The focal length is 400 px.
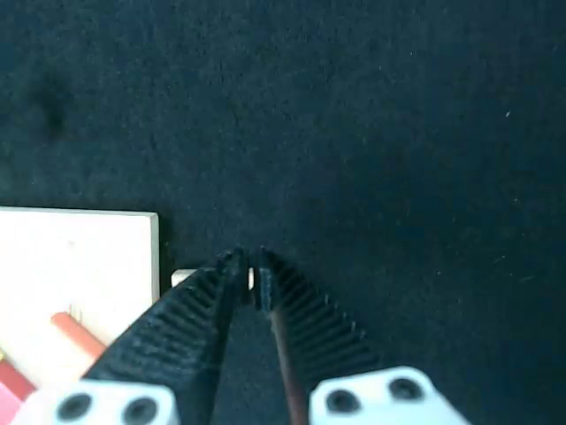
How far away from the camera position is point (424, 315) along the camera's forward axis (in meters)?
0.153

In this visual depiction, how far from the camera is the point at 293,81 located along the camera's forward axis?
143 millimetres

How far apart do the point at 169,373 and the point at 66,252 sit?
0.307 ft

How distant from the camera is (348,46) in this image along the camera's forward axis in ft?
0.462

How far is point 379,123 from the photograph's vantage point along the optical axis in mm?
144

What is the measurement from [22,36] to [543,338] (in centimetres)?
22.2

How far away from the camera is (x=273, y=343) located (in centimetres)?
15.5

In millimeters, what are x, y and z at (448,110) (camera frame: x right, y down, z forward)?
(61, -34, 143)

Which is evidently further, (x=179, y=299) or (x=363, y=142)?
(x=363, y=142)

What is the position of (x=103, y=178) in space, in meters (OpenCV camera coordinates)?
(-0.064, -0.010, 0.149)

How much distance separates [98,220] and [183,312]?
65 millimetres

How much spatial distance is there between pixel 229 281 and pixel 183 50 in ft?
0.276

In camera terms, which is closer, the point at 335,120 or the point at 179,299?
the point at 179,299

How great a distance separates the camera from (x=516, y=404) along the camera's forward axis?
0.158 m

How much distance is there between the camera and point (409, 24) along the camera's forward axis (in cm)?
14.0

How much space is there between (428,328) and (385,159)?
0.219 ft

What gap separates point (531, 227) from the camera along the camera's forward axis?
14.8cm

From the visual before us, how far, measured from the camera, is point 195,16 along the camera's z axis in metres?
0.140

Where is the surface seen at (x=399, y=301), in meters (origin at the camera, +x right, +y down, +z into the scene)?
(0.046, 0.036, 0.153)

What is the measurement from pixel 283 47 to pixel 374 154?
0.163 feet
